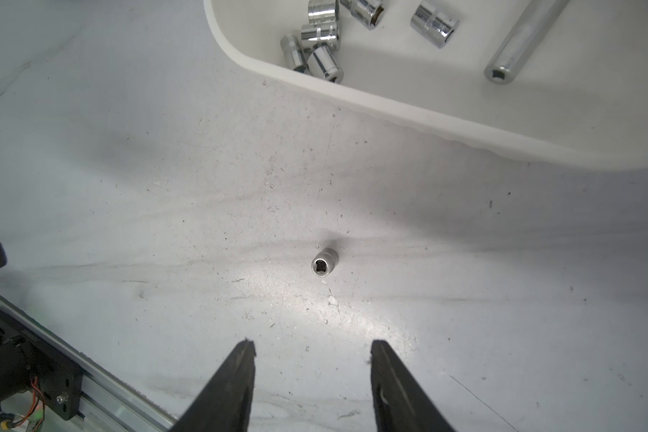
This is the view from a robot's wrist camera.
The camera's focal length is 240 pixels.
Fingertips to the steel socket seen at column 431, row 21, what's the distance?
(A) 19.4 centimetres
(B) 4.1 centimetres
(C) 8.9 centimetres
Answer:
A
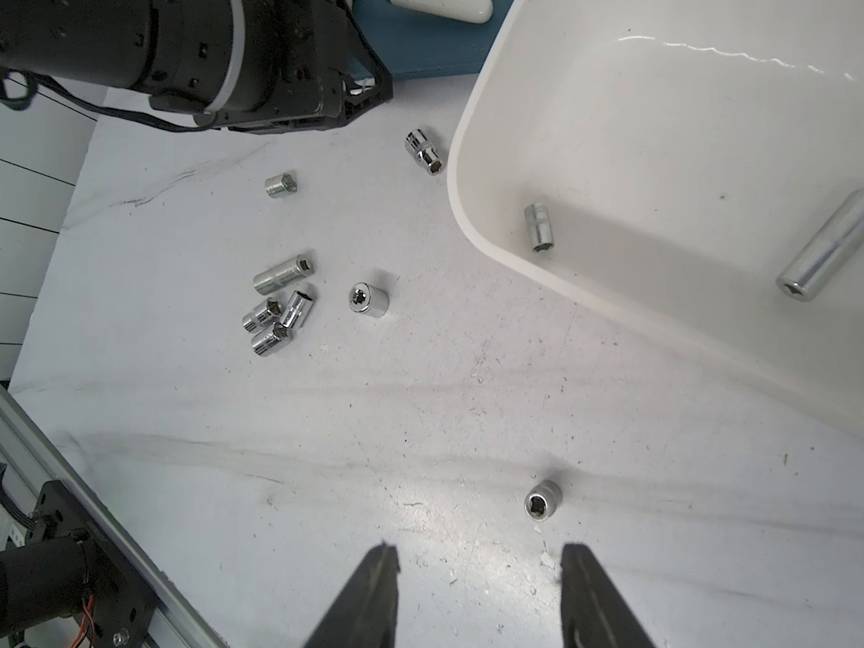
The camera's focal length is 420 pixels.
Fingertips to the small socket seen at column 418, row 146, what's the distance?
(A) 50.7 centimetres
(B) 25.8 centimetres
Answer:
B
